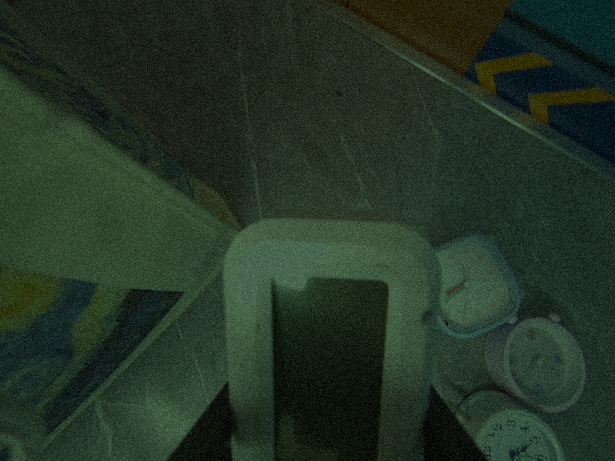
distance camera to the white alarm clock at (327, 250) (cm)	6.0
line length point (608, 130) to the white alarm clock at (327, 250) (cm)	49.5
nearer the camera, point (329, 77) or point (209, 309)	point (209, 309)
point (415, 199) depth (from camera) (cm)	34.5
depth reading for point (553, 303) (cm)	31.1
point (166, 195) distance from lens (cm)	17.7
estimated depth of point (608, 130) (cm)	34.0
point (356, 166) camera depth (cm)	35.7
